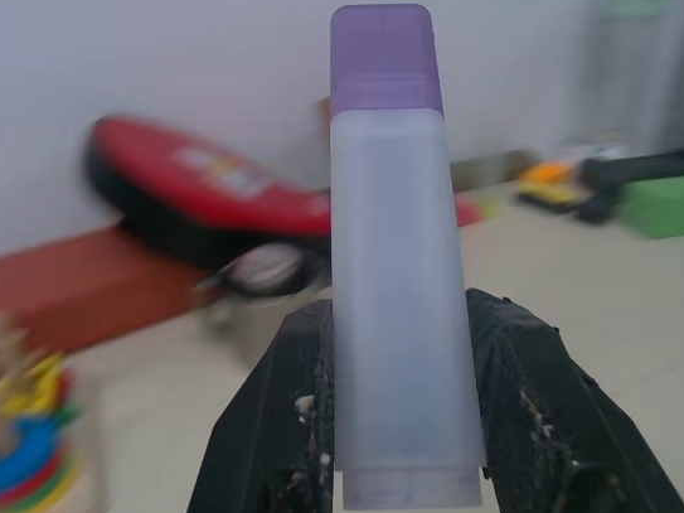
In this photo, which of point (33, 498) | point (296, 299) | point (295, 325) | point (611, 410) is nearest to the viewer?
point (611, 410)

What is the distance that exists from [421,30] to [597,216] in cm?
55.5

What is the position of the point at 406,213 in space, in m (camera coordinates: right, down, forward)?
(0.013, -0.009, 0.100)

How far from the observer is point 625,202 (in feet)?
1.925

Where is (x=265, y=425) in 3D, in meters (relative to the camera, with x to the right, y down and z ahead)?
(-0.010, 0.021, 0.063)

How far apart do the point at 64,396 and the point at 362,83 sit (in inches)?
12.94

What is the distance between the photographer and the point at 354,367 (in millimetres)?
87

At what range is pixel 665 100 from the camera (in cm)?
87.6

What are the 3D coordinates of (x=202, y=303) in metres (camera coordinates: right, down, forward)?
(-0.109, 0.037, 0.395)

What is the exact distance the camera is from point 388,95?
112mm

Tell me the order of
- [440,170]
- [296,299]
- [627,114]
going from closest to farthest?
[440,170], [296,299], [627,114]

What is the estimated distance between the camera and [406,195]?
0.334ft

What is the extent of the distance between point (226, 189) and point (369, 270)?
0.350 meters

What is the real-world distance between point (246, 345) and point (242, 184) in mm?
154

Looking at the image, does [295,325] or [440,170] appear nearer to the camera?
[295,325]

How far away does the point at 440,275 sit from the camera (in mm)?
93

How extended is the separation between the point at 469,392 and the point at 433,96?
67 millimetres

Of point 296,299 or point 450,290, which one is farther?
point 296,299

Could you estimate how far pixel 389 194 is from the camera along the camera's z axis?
0.102 metres

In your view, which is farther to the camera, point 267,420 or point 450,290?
point 450,290

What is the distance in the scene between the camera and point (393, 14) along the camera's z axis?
12.1cm

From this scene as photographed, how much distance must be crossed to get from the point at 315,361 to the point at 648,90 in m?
1.021

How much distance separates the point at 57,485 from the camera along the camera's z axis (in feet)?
0.920
